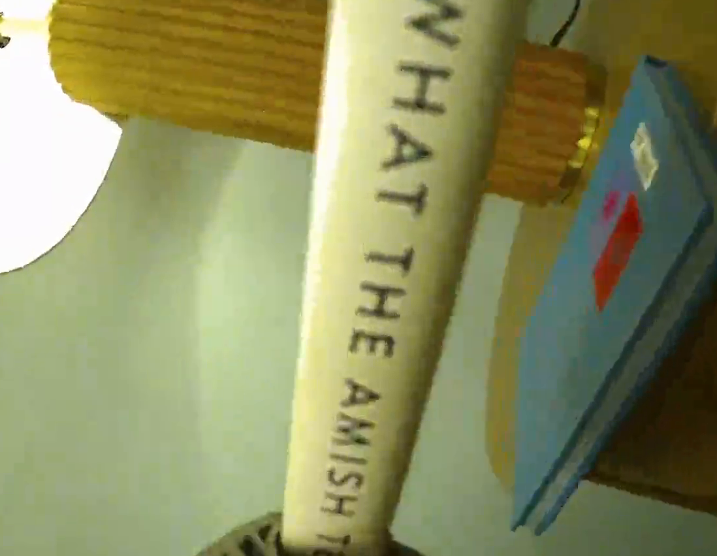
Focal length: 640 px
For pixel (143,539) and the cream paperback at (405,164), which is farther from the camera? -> Pixel (143,539) is farther.
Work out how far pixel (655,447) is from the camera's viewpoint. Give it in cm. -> Somewhere near 35 centimeters.
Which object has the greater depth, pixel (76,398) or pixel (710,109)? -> Pixel (76,398).
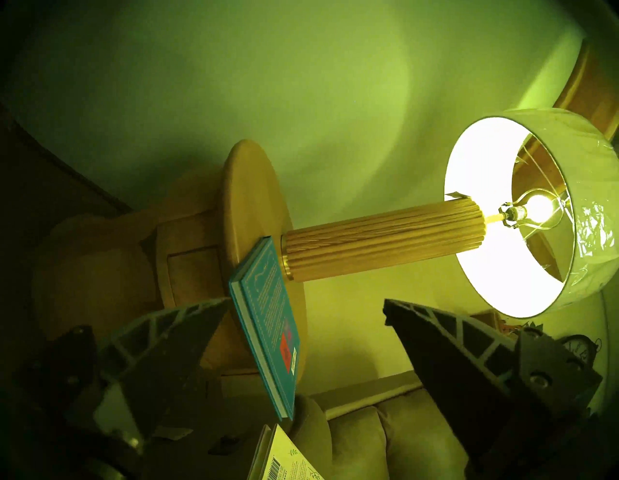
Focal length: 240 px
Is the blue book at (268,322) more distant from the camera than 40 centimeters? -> no
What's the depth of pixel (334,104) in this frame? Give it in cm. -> Somewhere near 58 centimeters.
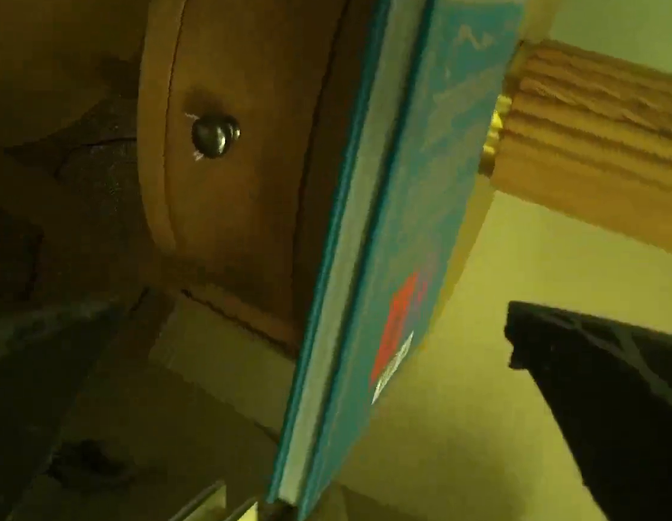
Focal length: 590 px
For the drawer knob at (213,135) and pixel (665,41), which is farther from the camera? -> Pixel (665,41) is the farther one.
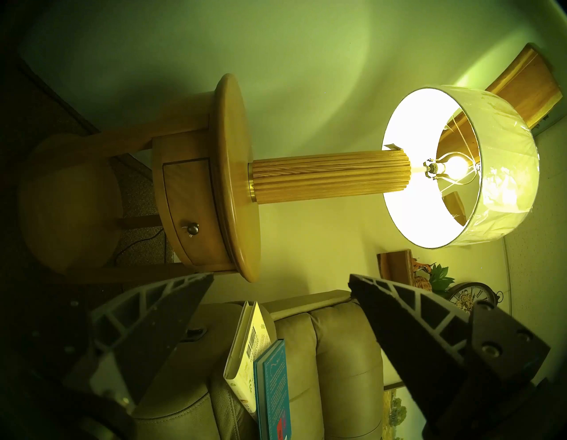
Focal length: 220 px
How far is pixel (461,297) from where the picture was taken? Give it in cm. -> About 130 centimeters from the camera.
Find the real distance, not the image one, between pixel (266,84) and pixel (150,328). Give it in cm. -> approx 78 centimeters
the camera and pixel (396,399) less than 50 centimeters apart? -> no
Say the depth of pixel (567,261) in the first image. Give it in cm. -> It's 38 centimeters away.
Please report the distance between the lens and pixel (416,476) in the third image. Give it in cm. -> The depth is 115 centimeters.
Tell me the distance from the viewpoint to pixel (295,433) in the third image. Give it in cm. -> Roughly 22 centimeters from the viewpoint.
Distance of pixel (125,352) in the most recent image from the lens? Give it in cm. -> About 5 centimeters.
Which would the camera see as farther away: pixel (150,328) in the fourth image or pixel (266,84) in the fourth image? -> pixel (266,84) in the fourth image
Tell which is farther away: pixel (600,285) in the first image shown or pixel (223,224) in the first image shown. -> Pixel (223,224) in the first image shown is farther.
